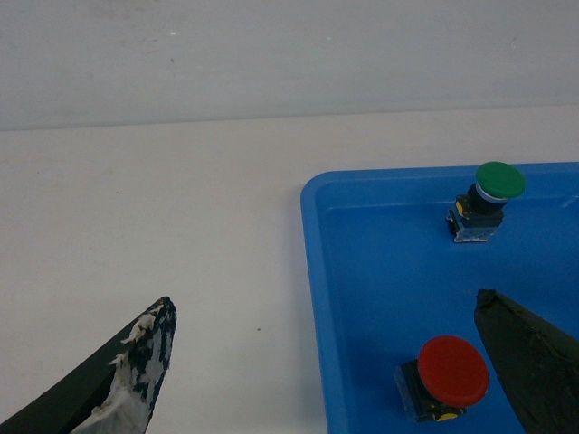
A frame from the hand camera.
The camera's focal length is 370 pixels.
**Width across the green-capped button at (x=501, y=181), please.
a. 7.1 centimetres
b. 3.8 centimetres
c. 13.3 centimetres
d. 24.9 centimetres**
b.

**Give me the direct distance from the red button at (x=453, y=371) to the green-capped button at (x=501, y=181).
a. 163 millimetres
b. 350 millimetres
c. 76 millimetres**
a.

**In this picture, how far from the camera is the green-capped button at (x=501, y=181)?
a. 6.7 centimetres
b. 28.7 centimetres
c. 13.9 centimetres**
b.

